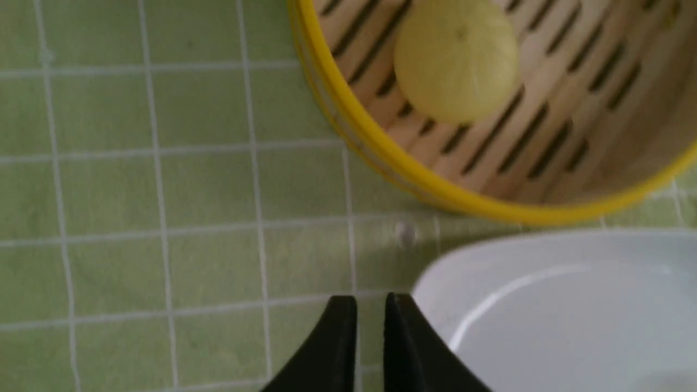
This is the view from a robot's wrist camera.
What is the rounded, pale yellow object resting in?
It is resting in a round container with a slotted base.
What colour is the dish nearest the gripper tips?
White.
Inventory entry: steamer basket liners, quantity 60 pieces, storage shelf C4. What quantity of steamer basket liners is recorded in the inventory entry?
60 pieces.
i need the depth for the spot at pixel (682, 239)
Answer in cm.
About 28.6 cm
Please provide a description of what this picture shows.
The picture shows a green surface with a grid of pale lines, on which a yellow-rimmed round container holding a pale yellow object sits near a white dish, with dark gripper tips visible at the bottom edge.
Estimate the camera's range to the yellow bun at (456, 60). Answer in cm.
About 21.5 cm
